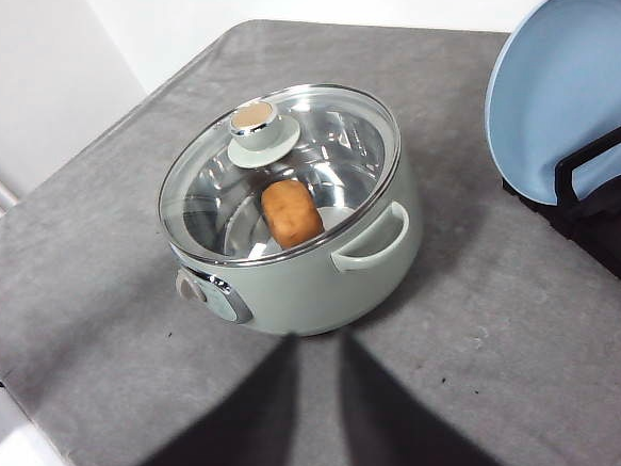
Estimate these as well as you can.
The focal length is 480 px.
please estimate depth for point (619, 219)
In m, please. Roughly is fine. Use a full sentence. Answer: The z-distance from the camera to point (619, 219) is 0.45 m.
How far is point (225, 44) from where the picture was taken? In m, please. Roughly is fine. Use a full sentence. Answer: In camera coordinates, point (225, 44) has a depth of 1.00 m.
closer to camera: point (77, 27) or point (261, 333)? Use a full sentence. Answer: In this photo, of point (77, 27) and point (261, 333), the one closer to the camera is point (261, 333).
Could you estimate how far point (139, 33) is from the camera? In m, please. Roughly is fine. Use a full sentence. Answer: The depth at point (139, 33) is 1.37 m.
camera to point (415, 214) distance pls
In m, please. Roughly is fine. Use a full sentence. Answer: Point (415, 214) sits 0.43 m from the camera.
